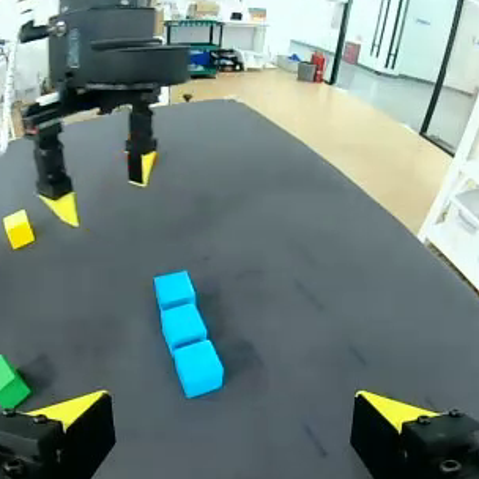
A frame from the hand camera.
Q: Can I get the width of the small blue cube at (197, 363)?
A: about 3.2 cm
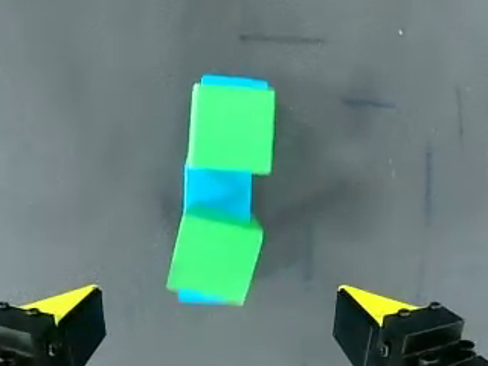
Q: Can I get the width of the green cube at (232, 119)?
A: about 2.9 cm
